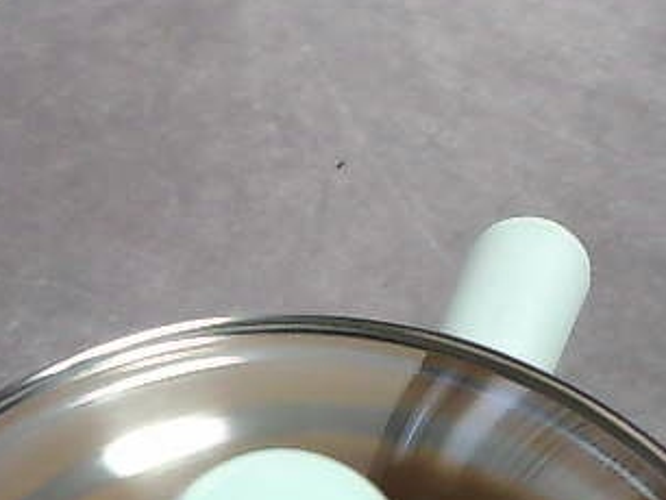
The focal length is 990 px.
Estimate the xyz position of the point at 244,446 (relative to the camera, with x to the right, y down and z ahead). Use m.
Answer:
(-0.016, 0.036, 0.177)

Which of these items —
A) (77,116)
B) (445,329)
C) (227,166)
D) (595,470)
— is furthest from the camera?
(77,116)

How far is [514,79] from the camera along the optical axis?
0.543 metres

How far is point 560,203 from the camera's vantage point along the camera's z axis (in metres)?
0.462

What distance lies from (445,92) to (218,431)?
1.266 ft

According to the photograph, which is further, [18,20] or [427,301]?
[18,20]

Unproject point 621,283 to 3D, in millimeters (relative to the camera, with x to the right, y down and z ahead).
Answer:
(120, 14, 420)

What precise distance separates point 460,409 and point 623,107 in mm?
378

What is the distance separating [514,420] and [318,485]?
0.240ft

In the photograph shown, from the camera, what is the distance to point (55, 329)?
0.403 m

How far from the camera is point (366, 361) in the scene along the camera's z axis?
18.2cm

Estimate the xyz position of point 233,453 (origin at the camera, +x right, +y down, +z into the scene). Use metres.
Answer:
(-0.018, 0.037, 0.176)

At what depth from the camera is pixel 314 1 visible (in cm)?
61.4

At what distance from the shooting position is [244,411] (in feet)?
0.584

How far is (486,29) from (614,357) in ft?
0.847

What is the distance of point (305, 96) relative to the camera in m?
0.535

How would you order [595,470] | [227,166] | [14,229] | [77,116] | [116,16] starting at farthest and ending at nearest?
1. [116,16]
2. [77,116]
3. [227,166]
4. [14,229]
5. [595,470]

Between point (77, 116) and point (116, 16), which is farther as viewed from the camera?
point (116, 16)

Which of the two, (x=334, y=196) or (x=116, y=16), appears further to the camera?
(x=116, y=16)

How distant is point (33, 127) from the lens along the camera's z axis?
517 millimetres

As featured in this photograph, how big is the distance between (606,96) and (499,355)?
37.5cm

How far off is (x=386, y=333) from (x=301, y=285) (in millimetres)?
239

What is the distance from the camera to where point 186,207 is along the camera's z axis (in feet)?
1.522
